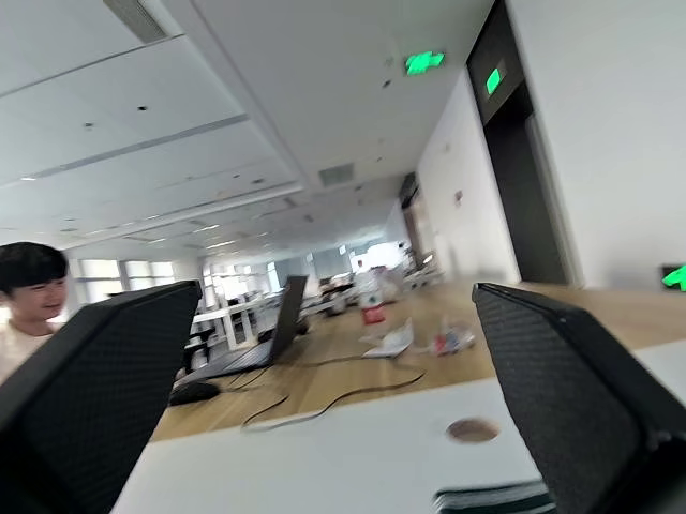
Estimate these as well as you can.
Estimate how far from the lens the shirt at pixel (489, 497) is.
237 mm
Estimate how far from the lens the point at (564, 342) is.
56 mm
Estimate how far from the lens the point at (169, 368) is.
77 mm
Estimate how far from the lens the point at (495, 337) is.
83 mm
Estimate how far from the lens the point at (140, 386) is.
67 mm
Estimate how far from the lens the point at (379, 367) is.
591 mm
